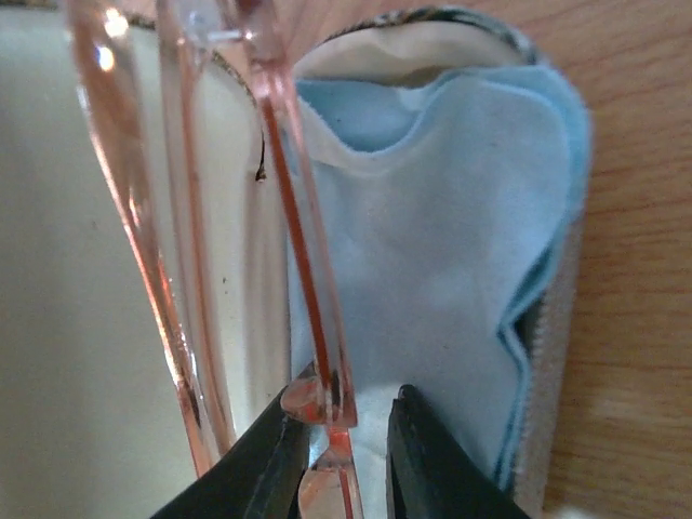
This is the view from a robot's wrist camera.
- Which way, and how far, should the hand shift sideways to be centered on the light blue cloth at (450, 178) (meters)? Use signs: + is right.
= 0.018
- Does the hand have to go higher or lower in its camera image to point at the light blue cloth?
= up
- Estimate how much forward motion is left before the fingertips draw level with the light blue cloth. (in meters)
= 0.009
